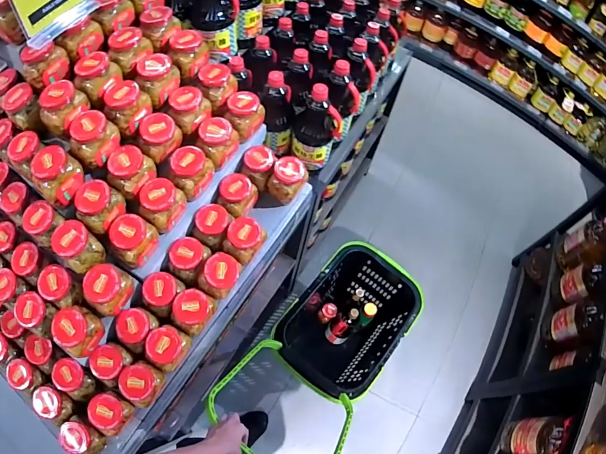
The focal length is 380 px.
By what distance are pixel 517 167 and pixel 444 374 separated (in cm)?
153.3

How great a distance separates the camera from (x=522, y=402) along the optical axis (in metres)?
1.114

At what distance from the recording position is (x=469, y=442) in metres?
1.314

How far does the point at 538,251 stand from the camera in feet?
5.554

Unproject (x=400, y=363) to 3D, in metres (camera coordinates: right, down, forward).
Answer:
(0.463, 0.621, 1.618)

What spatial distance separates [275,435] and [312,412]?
0.197 m

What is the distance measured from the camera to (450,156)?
2189mm

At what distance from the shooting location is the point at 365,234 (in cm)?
186.5

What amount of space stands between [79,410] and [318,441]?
1.266 metres

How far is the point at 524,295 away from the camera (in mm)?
1611

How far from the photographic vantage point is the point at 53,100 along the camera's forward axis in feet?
1.615

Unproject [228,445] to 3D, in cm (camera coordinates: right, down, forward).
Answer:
(-13.1, 41.4, 61.7)

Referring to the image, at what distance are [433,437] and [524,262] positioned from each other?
3.348 ft

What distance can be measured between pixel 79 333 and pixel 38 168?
27.5 centimetres

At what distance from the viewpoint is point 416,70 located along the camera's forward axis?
2.603 meters

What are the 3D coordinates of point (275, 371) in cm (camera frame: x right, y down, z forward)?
(-10.6, 62.1, 153.6)

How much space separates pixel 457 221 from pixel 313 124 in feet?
4.901

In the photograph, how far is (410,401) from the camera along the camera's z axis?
1546 mm
